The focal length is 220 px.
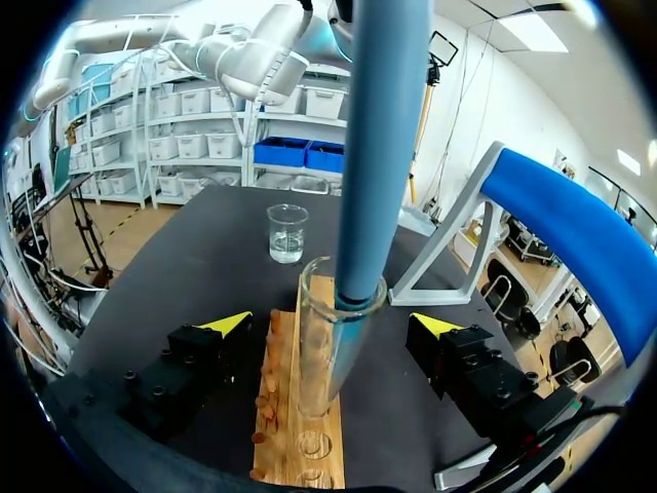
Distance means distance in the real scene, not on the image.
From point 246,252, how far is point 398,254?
0.303 meters

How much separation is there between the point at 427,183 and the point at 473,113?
111.4 cm

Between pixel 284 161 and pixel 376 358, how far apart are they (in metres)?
1.623

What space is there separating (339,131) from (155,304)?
7.095 ft

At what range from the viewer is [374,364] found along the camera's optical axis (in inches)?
9.06

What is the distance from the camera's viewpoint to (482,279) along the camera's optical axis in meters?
1.696

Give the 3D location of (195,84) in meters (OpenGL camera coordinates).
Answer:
(-1.387, 1.568, -1.426)

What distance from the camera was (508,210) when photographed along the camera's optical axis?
171 mm

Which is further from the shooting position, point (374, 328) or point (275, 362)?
point (374, 328)

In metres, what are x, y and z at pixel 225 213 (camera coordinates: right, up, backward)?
(-0.257, 0.064, -0.470)

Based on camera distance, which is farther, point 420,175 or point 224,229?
point 420,175

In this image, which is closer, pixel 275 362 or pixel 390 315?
pixel 275 362

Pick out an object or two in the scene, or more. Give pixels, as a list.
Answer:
- beaker [288, 231]
- glass test tube [320, 359]
- rack [309, 452]

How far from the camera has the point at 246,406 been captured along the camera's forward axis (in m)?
0.161

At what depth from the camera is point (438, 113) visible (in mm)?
1874

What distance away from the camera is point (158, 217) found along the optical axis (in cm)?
165.5

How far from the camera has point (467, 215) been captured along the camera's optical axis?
0.235 m

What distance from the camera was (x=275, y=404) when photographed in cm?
15.6
